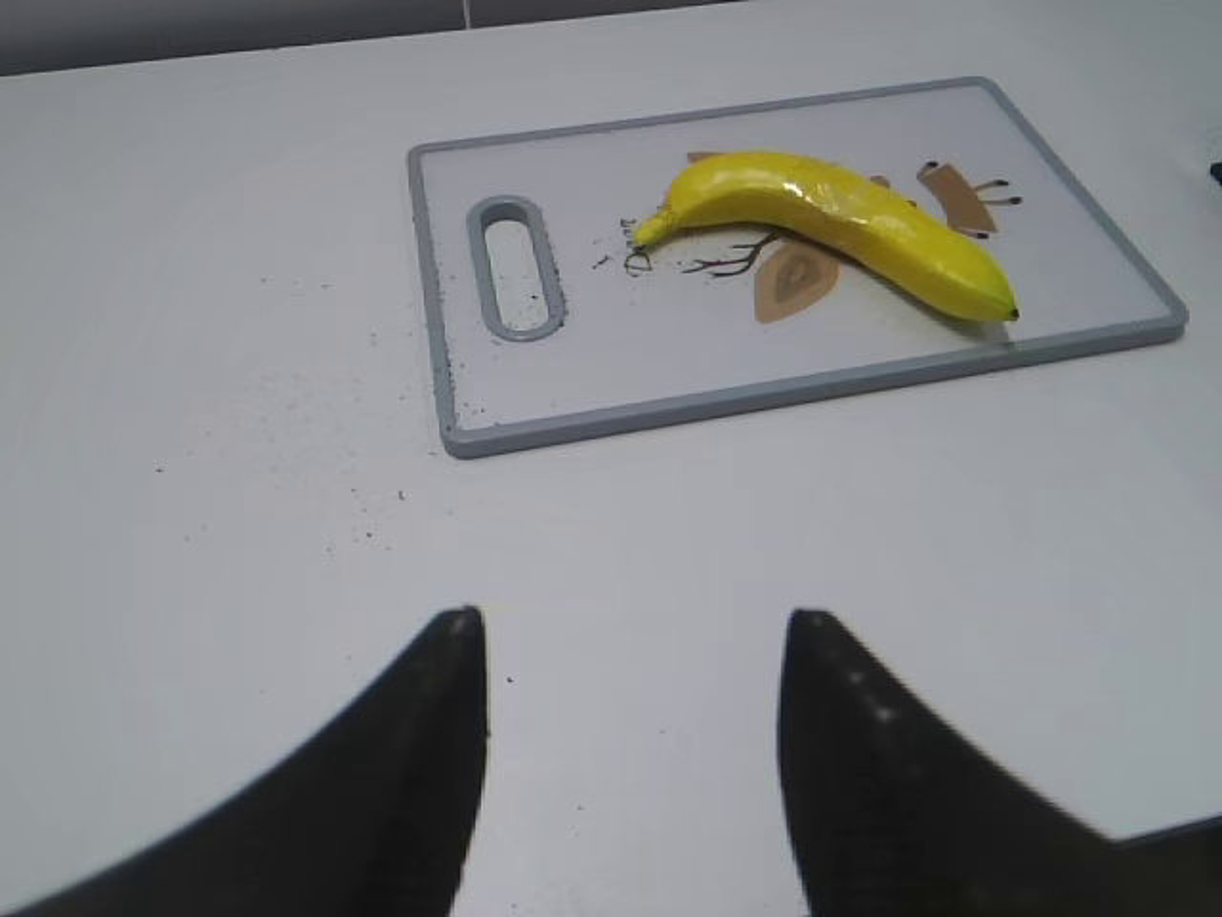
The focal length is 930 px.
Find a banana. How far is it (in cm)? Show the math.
Pixel: (816, 199)
Edge pixels: (670, 189), (996, 262)
Size in the image = √((996 - 670)² + (262 - 189)²) = 334 px
Actual size ≈ 16.1 cm
Distance from the camera = focal length · actual size / size in the image = 930 · 16.1 / 334 = 44.8 cm
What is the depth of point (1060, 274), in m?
0.47
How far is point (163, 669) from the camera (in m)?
0.36
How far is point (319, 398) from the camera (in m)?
0.44
